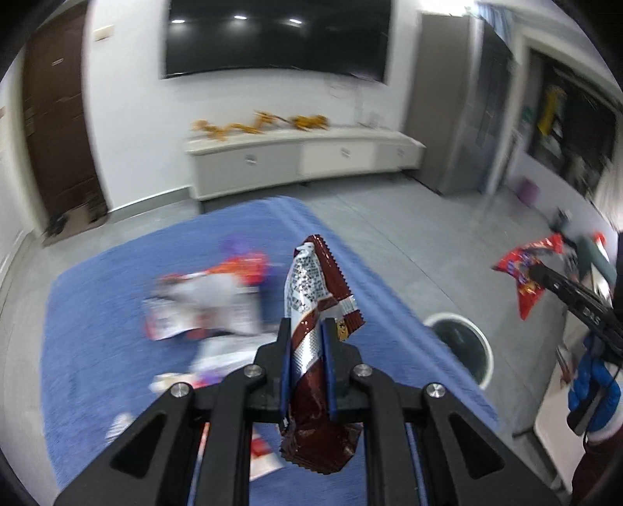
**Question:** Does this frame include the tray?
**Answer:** No

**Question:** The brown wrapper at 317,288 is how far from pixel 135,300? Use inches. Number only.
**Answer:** 13.1

